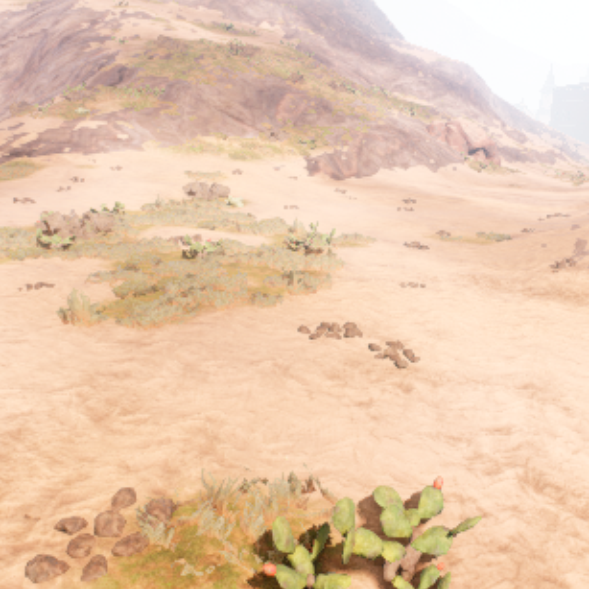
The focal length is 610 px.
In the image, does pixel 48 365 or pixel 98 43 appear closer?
pixel 48 365

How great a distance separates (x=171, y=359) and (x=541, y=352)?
454 cm

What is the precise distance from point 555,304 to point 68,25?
38.5 metres

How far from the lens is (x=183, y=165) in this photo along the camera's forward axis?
909 inches

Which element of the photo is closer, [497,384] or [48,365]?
[497,384]

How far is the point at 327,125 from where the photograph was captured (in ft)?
102

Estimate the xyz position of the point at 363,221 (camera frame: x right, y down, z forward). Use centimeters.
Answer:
(205, -211, 1733)

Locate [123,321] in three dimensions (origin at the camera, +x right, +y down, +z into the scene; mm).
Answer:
(-2060, 299, 8353)

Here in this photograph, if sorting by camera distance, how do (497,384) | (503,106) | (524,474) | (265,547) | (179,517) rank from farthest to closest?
(503,106) → (497,384) → (524,474) → (179,517) → (265,547)

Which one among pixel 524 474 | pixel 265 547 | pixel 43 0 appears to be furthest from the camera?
pixel 43 0

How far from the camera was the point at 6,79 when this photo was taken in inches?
1562

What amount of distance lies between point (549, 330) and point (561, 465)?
3.74 metres

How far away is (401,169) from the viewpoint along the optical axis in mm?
30687

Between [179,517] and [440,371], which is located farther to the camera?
[440,371]

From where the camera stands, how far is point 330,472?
509cm

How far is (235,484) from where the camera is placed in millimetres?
4983

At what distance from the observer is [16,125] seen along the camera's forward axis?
24.9 meters

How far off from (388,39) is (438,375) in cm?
6423

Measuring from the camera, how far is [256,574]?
4010 mm

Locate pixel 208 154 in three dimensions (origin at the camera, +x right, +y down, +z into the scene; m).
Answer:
(-3.24, -5.64, 25.07)

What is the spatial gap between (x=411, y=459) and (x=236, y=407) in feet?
5.99

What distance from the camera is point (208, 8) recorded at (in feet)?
168

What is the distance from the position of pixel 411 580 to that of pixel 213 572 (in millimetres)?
1210
